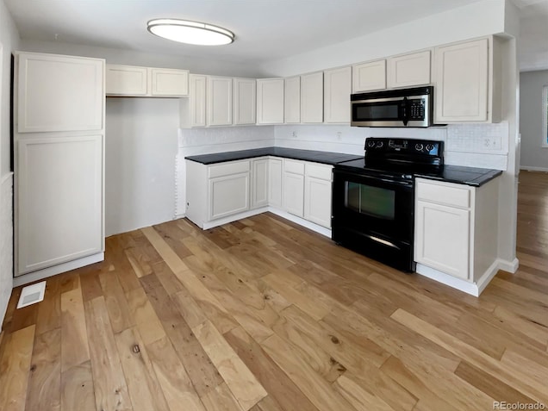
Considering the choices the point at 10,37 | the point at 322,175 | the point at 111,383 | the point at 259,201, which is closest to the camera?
the point at 111,383

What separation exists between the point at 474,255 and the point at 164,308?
8.18 ft

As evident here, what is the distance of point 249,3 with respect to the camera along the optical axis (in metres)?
2.53

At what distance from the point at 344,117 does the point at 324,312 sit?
236 centimetres

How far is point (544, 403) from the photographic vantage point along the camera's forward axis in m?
1.58

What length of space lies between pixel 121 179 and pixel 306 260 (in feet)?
8.57

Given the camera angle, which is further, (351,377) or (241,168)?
(241,168)

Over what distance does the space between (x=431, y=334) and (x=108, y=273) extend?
2808 millimetres

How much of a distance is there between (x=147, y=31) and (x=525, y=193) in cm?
668

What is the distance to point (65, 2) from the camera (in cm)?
241

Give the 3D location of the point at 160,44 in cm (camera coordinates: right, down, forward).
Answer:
(-134, -190, 367)

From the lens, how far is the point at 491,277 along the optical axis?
281 cm

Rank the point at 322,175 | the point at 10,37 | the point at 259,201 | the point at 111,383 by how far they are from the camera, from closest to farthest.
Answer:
the point at 111,383 < the point at 10,37 < the point at 322,175 < the point at 259,201

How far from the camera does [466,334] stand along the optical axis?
209 centimetres

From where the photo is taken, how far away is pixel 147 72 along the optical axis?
145 inches

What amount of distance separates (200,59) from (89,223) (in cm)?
282

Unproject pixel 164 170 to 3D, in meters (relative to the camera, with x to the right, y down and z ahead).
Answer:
(-1.55, -0.50, 4.37)

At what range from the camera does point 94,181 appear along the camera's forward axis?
2983 millimetres

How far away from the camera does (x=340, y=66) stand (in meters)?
3.73

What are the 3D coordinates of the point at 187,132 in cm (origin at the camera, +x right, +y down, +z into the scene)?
(-125, -105, 447)

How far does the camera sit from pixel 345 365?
183 cm

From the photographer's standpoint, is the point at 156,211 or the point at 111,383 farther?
the point at 156,211

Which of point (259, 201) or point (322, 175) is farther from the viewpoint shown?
point (259, 201)
